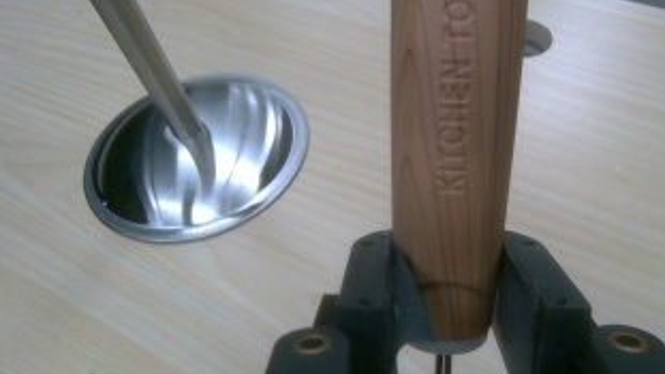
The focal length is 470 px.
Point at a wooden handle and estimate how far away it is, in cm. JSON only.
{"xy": [456, 18], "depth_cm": 7.7}
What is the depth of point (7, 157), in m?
0.317
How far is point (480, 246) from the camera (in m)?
0.091
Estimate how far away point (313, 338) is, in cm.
7.2
